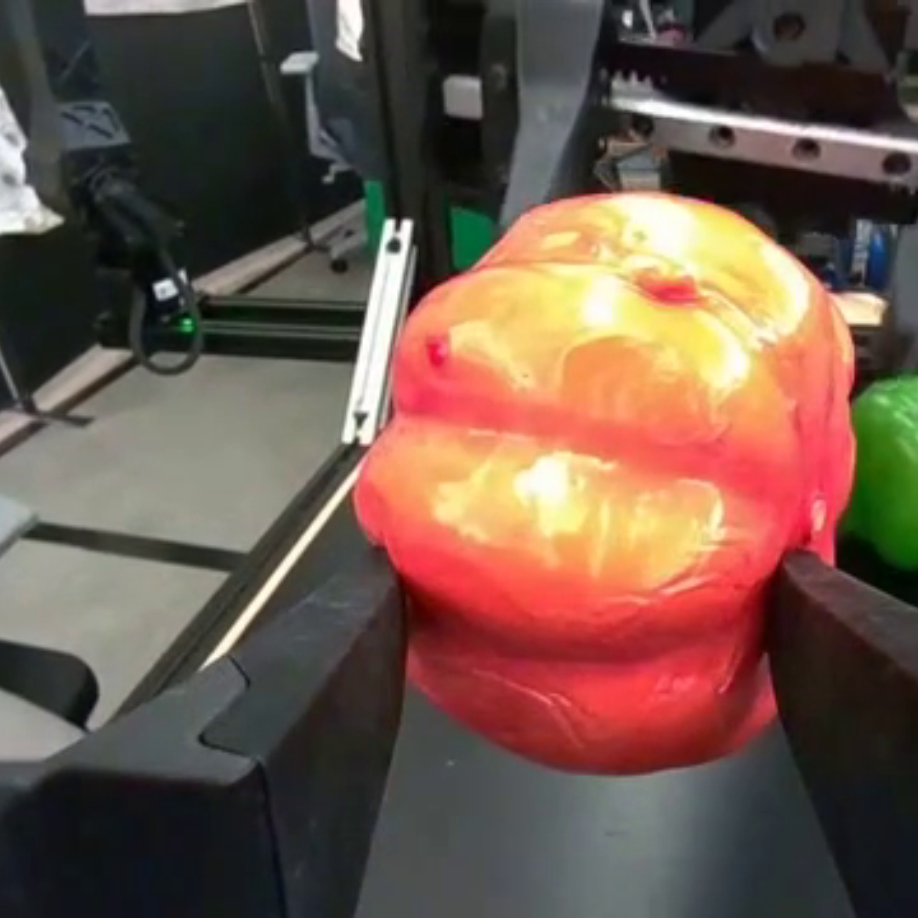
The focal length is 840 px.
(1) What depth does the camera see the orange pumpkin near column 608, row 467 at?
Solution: 9.5 centimeters
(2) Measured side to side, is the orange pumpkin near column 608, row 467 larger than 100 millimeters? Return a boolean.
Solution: false
